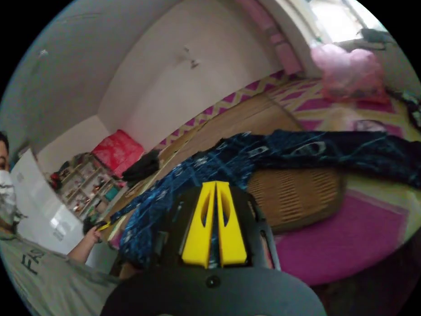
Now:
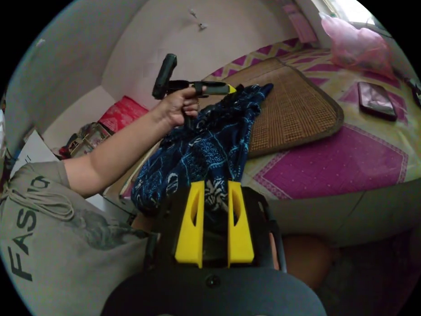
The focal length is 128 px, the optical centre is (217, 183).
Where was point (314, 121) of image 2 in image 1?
[314, 190]
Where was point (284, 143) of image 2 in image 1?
[281, 224]
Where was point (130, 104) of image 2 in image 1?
[124, 138]
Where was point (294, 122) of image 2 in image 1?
[292, 192]
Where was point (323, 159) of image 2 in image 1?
[323, 243]
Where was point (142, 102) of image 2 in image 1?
[135, 137]
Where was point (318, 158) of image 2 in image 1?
[319, 241]
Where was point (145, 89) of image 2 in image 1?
[139, 124]
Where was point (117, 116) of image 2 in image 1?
[110, 149]
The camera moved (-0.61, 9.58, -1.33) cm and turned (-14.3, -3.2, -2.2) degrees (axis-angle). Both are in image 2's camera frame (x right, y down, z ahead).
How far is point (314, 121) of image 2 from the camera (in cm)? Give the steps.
In image 1: (314, 190)
Lens distortion: too large to triangulate
Depth by eye ≈ 19.3 cm
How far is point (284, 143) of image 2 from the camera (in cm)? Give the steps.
In image 1: (281, 224)
Lens distortion: too large to triangulate
Depth by eye ≈ 20.8 cm
